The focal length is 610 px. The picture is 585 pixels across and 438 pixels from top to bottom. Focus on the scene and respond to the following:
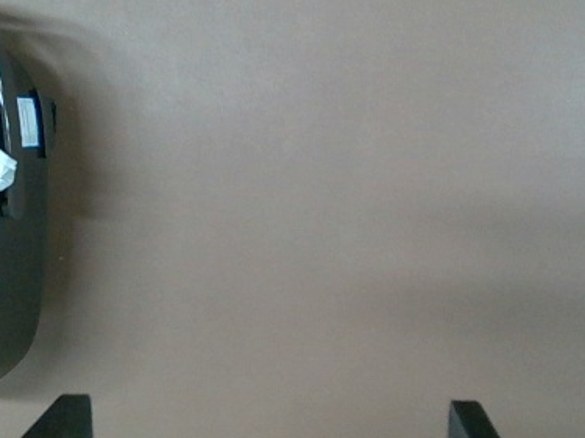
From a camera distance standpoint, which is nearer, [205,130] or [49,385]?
[205,130]

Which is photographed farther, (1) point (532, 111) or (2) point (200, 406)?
(2) point (200, 406)

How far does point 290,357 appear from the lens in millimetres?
653

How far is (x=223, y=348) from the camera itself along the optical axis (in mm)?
656

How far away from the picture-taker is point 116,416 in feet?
2.21

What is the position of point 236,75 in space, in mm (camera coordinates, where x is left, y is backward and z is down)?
(57, -613, -146)

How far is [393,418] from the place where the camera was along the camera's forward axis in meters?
0.66

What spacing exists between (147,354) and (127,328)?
36mm

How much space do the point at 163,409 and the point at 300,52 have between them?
410 mm

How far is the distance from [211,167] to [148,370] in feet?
0.76

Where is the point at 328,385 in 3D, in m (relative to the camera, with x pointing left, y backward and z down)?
(-0.039, -0.655, 0.180)

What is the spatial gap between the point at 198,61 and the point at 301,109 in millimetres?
115

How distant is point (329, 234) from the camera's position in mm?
630

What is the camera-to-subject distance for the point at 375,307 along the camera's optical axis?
2.096 ft

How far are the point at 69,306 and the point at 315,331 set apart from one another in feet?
0.88

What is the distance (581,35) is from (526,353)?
0.33 meters

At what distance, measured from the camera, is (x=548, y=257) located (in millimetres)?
621

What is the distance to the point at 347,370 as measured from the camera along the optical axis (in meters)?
0.65

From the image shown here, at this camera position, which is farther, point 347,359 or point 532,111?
point 347,359

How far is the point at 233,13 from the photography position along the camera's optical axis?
0.60 m

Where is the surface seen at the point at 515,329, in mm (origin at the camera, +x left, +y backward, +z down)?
(-236, -634, 117)
